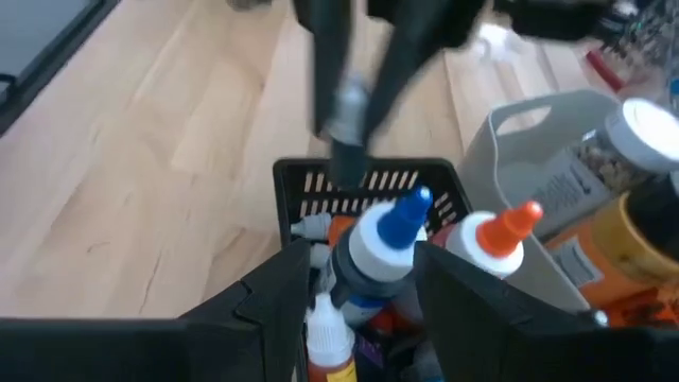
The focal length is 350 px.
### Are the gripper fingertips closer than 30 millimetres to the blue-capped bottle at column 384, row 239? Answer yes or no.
Yes

